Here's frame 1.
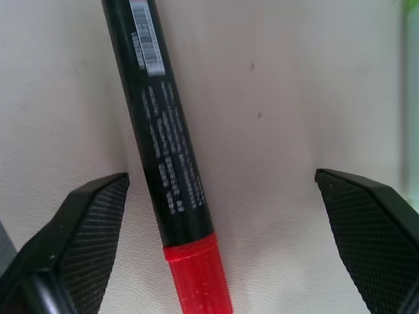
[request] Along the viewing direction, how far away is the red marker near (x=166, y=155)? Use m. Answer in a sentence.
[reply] It's 0.087 m away.
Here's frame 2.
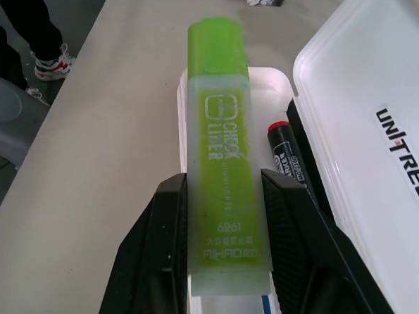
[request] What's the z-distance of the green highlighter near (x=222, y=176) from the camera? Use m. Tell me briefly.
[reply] Roughly 0.089 m from the viewpoint.
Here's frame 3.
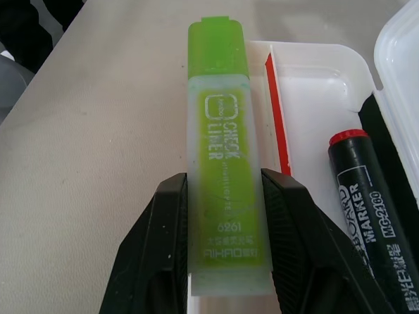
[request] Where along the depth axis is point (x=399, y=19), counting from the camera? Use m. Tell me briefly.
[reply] 0.127 m.
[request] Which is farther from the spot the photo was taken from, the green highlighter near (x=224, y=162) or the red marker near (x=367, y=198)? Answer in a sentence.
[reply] The more distant is the red marker.
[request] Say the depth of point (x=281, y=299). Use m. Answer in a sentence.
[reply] It's 0.073 m away.
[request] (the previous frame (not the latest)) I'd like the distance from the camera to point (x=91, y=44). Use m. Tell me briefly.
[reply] Depth: 0.238 m.
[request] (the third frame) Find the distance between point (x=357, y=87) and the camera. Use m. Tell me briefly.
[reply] 0.145 m or so.
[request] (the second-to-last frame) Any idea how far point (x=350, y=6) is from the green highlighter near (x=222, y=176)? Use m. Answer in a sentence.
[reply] The distance is about 0.156 m.
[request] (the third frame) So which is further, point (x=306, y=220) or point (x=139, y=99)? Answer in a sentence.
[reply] Point (x=139, y=99) is more distant.
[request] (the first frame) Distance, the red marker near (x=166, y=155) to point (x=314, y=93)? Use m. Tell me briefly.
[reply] Estimated: 0.062 m.
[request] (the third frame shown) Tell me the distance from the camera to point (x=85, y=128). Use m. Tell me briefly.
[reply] Roughly 0.137 m from the viewpoint.
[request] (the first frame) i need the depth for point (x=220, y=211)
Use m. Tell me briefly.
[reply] Depth: 0.103 m.
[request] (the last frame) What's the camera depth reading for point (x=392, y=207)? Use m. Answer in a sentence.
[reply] Its depth is about 0.107 m.
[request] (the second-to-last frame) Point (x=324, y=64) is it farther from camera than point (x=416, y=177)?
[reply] Yep.
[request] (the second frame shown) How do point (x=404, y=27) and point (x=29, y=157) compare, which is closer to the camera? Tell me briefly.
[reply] Closer: point (x=404, y=27)
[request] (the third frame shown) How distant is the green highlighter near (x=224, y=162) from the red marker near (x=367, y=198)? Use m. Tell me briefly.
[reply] Estimated: 0.062 m.
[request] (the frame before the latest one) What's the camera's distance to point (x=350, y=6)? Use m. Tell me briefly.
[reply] Estimated at 0.173 m.
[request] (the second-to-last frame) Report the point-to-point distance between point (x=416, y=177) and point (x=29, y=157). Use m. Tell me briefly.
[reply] Roughly 0.218 m.
